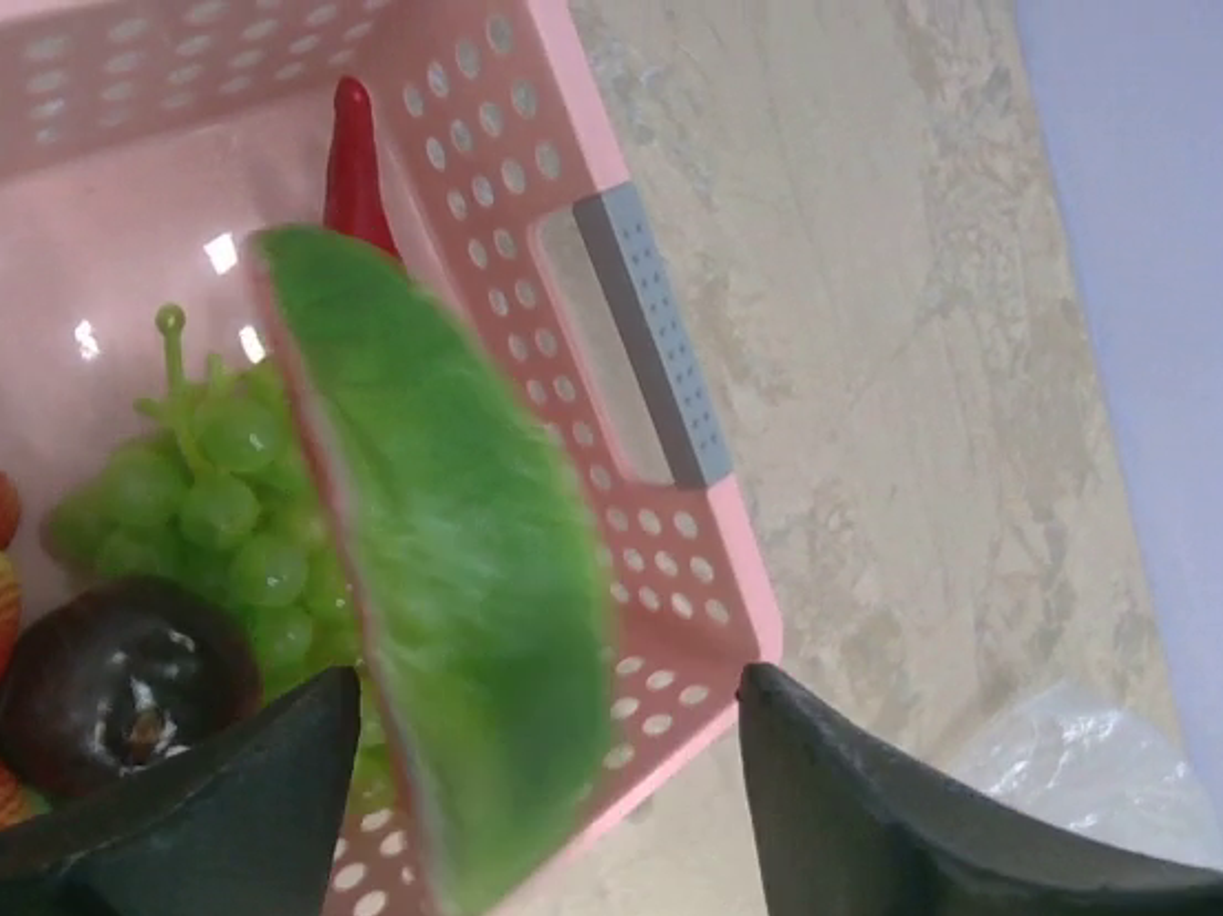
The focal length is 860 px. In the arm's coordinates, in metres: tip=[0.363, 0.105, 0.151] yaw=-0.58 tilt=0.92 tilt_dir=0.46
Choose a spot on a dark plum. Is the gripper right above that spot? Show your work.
Dark plum: at (109, 689)
Spot straight below the gripper: (357, 607)
Error right in the picture ≈ -0.061 m
Error up in the picture ≈ -0.008 m
Picture right, in the arm's axes = (cos(yaw), sin(yaw)) = (cos(-0.58), sin(-0.58)) = (0.836, -0.548)
Picture up, in the arm's axes = (-sin(yaw), cos(yaw)) = (0.548, 0.836)
Move = error right * picture right + error up * picture up = -0.061 * (0.836, -0.548) + (-0.008) * (0.548, 0.836) = (-0.055, 0.027) m
New position = tip + move = (0.363, 0.105) + (-0.055, 0.027) = (0.308, 0.132) m
Distance to move = sqrt((-0.055)^2 + 0.027^2) = 0.061 m
Lined up (within 0.02 m)? 0.061 >= 0.02, so no
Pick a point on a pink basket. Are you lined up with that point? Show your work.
Pink basket: at (520, 200)
Spot straight below the gripper: (357, 607)
Error right in the picture ≈ 0.036 m
Error up in the picture ≈ 0.105 m
Picture right, in the arm's axes = (cos(yaw), sin(yaw)) = (cos(-0.58), sin(-0.58)) = (0.836, -0.548)
Picture up, in the arm's axes = (-sin(yaw), cos(yaw)) = (0.548, 0.836)
Move = error right * picture right + error up * picture up = 0.036 * (0.836, -0.548) + 0.105 * (0.548, 0.836) = (0.088, 0.068) m
New position = tip + move = (0.363, 0.105) + (0.088, 0.068) = (0.451, 0.173) m
Distance to move = sqrt(0.088^2 + 0.068^2) = 0.111 m
Lined up (within 0.02 m)? 0.111 >= 0.02, so no
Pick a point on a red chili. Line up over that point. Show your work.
Red chili: at (352, 167)
Spot straight below the gripper: (357, 607)
Error right in the picture ≈ 0.004 m
Error up in the picture ≈ 0.116 m
Picture right, in the arm's axes = (cos(yaw), sin(yaw)) = (cos(-0.58), sin(-0.58)) = (0.836, -0.548)
Picture up, in the arm's axes = (-sin(yaw), cos(yaw)) = (0.548, 0.836)
Move = error right * picture right + error up * picture up = 0.004 * (0.836, -0.548) + 0.116 * (0.548, 0.836) = (0.067, 0.095) m
New position = tip + move = (0.363, 0.105) + (0.067, 0.095) = (0.430, 0.200) m
Distance to move = sqrt(0.067^2 + 0.095^2) = 0.116 m
Lined up before the move (within 0.02 m)? 0.116 >= 0.02, so no
